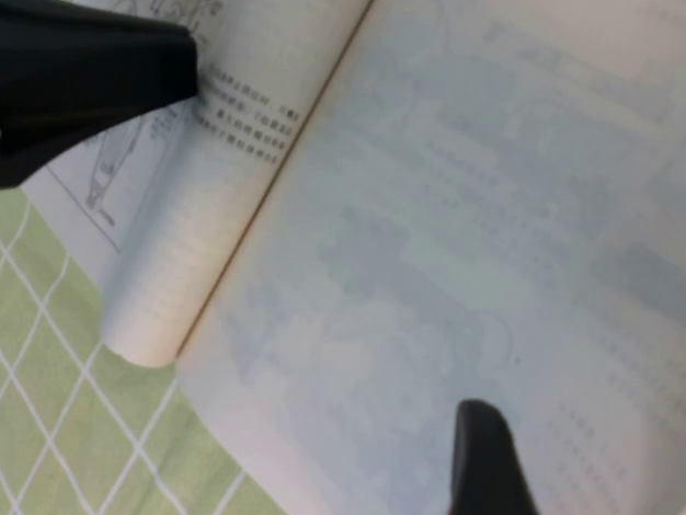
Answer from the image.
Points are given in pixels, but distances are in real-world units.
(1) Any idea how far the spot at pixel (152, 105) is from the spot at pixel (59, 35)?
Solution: 0.030 m
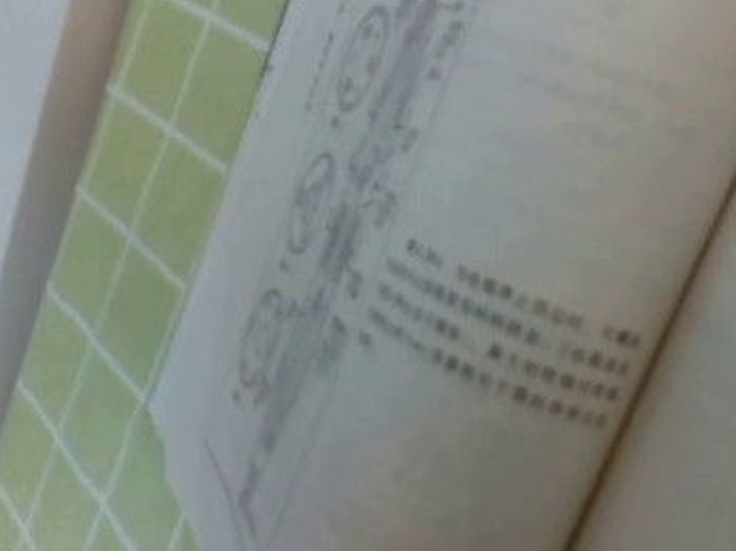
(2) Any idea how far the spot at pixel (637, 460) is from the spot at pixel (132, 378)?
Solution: 0.209 m
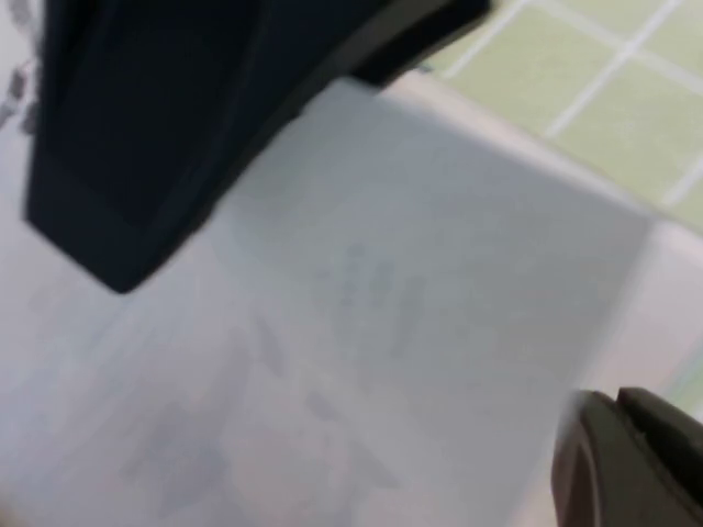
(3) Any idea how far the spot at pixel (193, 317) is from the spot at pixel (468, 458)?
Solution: 0.115 m
